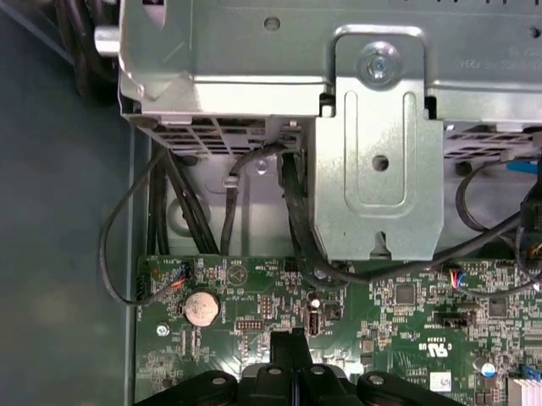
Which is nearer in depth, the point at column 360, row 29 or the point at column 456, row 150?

point at column 360, row 29

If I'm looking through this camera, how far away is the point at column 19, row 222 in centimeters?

10.6

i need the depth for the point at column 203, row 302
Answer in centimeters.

19.6

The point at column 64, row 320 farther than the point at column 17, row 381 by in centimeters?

2.6

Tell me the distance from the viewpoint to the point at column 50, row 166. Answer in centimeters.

12.1

